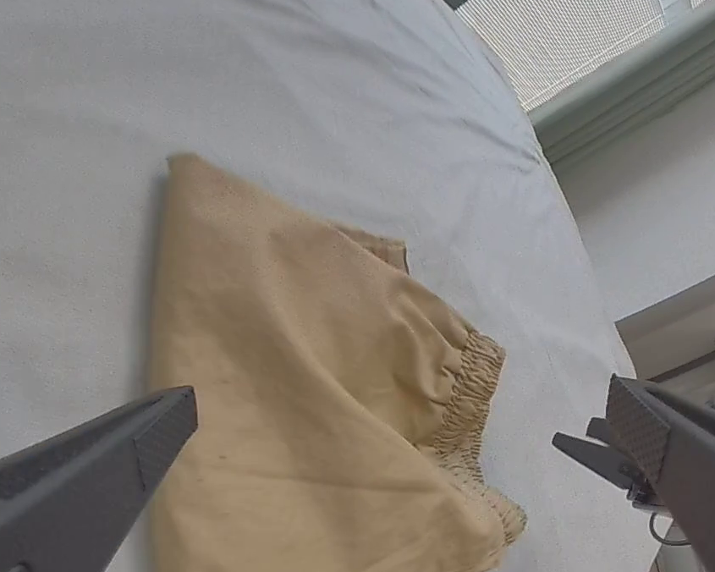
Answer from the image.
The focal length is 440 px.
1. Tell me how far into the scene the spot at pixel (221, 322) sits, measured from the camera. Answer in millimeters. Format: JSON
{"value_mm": 204}
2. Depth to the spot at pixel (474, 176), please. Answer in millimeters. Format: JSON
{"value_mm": 631}
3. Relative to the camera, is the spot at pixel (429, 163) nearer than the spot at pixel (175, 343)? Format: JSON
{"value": false}
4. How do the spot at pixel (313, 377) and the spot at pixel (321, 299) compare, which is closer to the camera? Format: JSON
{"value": "spot at pixel (313, 377)"}
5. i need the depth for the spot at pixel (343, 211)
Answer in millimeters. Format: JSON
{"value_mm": 360}
